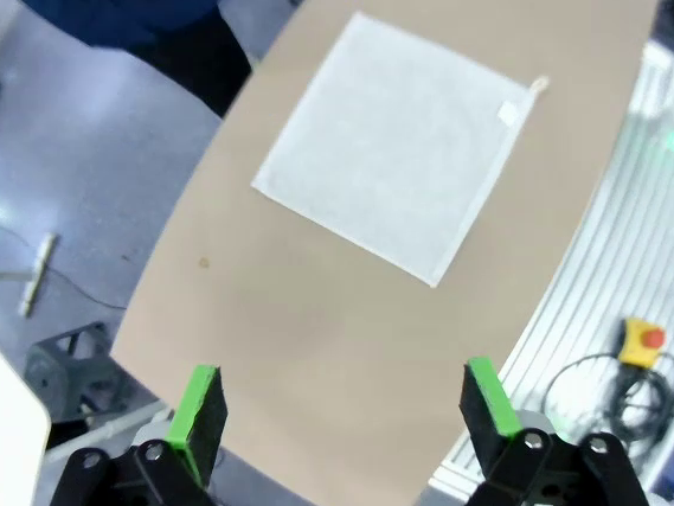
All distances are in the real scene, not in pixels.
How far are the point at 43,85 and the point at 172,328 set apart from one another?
2.224 meters

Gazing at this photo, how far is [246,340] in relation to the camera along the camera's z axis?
67.6cm

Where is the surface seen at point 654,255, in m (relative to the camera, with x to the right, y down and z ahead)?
(0.622, 0.004, 0.681)

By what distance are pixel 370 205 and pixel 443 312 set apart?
0.195 metres

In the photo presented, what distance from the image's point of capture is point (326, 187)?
66.6 cm

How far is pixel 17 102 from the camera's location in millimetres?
2023

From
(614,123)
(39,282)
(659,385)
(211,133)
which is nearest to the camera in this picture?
(614,123)

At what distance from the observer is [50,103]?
194.2 centimetres

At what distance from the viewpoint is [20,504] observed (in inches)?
30.11

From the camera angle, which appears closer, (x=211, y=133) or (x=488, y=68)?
(x=488, y=68)

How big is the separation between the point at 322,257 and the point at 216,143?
0.276 meters

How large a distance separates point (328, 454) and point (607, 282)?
591 mm

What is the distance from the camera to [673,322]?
664 mm

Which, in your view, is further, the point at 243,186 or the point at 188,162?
the point at 188,162

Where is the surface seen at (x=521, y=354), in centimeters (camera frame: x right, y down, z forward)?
(33.8, 18.6, 72.2)

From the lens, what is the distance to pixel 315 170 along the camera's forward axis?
67.1 centimetres

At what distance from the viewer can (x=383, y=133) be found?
0.655 meters
